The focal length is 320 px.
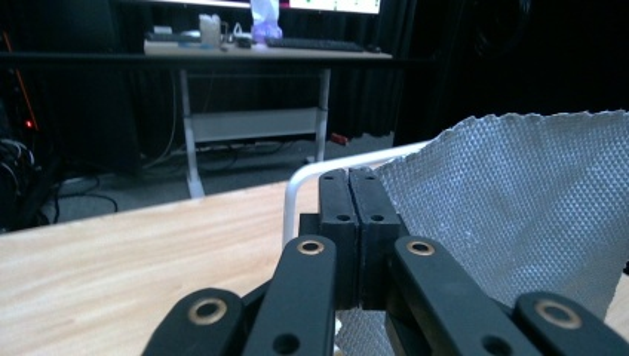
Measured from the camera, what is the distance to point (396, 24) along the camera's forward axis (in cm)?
227.5

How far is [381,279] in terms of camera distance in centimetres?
8.5

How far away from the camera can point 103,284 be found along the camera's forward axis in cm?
35.1

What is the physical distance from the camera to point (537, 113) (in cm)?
122.1

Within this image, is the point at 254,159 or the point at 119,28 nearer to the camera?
the point at 119,28

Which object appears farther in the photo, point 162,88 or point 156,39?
point 162,88

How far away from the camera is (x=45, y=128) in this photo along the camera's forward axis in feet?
5.272

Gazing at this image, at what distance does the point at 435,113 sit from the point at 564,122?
1352mm

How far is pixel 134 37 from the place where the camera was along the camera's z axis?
1658 mm

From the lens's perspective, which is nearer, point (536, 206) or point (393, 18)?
point (536, 206)

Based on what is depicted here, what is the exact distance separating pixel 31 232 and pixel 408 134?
56.08 inches

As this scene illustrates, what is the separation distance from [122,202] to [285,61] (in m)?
1.067

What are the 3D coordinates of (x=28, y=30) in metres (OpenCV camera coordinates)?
(-1.295, -0.671, 1.451)

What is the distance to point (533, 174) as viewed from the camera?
18.0cm

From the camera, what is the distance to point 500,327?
0.164 ft

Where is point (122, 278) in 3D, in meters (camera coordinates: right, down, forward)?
(-0.217, 0.112, 0.360)

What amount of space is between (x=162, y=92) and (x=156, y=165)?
0.420m
